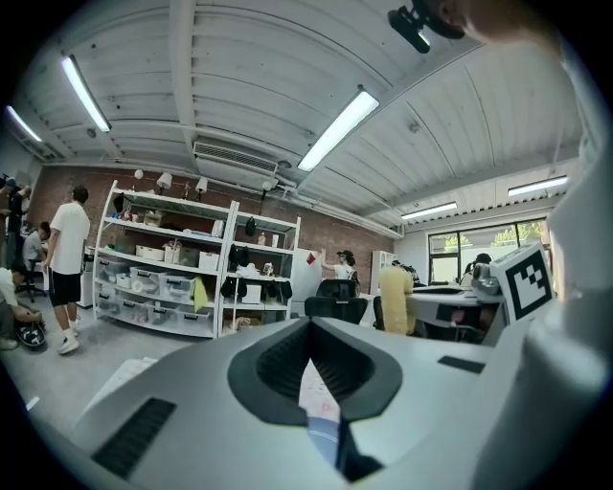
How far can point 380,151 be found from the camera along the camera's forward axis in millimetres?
1655

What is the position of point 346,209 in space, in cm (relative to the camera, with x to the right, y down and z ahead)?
(104.0, -97.2, 362.6)

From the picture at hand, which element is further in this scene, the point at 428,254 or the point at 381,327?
the point at 428,254

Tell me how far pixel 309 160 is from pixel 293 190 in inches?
37.70

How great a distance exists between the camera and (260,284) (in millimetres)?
2055

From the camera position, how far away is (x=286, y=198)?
2.665 m

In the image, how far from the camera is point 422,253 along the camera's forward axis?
3.585m

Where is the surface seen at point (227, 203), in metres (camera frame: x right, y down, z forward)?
(-1.387, -0.762, 2.319)

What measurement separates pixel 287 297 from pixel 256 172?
191.8 cm

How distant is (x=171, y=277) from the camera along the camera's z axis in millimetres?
1294

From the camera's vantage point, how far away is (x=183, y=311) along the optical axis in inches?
53.52

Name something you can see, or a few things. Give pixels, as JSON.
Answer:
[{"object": "blue plate", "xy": [325, 434]}]

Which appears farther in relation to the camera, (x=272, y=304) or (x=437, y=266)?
(x=437, y=266)

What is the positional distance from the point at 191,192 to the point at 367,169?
2933mm

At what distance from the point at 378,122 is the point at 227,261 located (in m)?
2.475

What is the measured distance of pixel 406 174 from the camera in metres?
1.968

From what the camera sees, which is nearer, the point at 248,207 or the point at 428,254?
the point at 248,207

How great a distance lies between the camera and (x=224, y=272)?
66.74 inches
